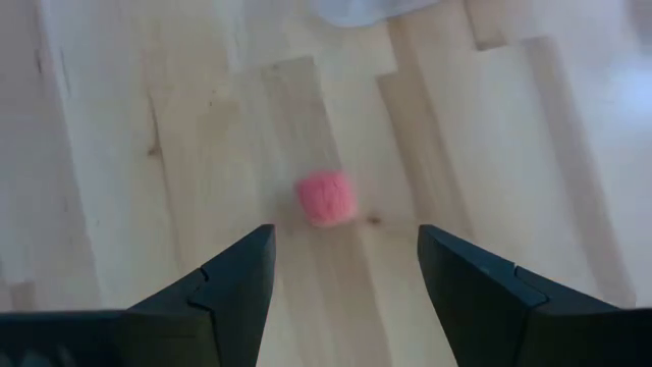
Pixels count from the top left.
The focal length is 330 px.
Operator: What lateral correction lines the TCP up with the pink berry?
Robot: left: 0.010 metres
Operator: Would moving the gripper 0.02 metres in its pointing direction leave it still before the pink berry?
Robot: yes
